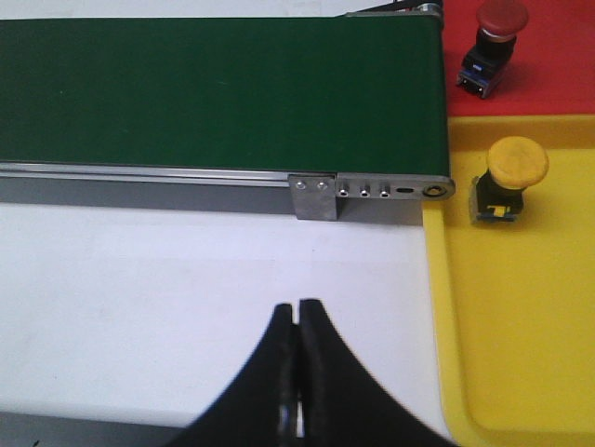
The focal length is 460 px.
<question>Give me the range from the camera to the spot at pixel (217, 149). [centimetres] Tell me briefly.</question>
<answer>The estimated depth of the spot at pixel (217, 149) from the camera is 33.5 centimeters.</answer>
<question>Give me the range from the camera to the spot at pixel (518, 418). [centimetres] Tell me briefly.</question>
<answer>The estimated depth of the spot at pixel (518, 418) from the camera is 30.0 centimeters.</answer>
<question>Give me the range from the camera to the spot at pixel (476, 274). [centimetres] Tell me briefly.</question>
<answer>The estimated depth of the spot at pixel (476, 274) from the camera is 34.5 centimeters.</answer>
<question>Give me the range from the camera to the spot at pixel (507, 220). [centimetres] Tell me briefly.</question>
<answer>The estimated depth of the spot at pixel (507, 220) from the camera is 33.8 centimeters.</answer>
